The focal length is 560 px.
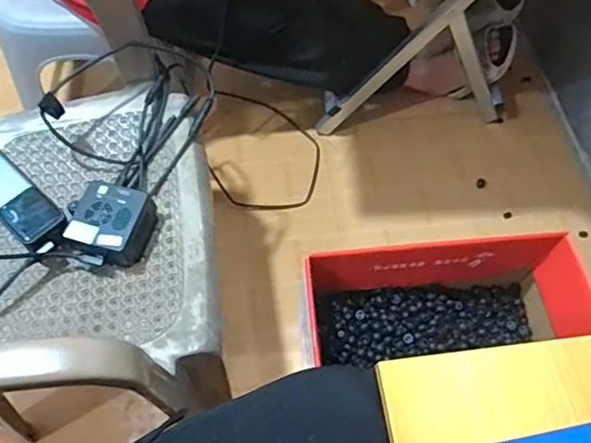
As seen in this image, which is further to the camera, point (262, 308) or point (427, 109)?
point (427, 109)

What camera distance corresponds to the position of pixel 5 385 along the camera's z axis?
0.381 m

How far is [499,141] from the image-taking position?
1.107 metres

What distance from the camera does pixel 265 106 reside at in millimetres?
1131

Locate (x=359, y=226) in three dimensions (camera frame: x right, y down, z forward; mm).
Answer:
(117, 9, 1013)

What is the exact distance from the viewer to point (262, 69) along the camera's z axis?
0.968 metres

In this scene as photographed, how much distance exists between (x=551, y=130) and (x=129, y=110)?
845mm

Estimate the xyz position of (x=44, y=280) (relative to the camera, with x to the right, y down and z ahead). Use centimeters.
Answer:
(-28.2, 6.6, 62.4)

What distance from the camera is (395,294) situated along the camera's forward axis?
0.863 meters

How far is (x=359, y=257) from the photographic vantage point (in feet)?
2.526

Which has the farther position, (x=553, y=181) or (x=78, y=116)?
(x=553, y=181)

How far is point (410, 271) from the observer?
2.667ft

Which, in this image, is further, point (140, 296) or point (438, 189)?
point (438, 189)

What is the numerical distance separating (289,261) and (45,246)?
1.470ft

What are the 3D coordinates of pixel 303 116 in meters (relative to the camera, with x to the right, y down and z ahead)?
(0.017, -0.220, 1.161)

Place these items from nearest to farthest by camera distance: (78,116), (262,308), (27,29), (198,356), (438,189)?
1. (198,356)
2. (78,116)
3. (27,29)
4. (262,308)
5. (438,189)

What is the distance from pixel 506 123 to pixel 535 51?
19.4 cm

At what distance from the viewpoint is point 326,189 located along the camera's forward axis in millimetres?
1041

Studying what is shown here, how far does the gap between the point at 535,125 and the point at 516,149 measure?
0.082 metres

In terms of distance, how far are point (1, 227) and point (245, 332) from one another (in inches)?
16.16

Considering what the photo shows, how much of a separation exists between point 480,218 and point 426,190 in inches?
4.42

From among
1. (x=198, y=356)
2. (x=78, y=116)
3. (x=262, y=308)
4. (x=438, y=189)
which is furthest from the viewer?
(x=438, y=189)

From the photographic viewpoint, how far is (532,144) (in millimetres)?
1105
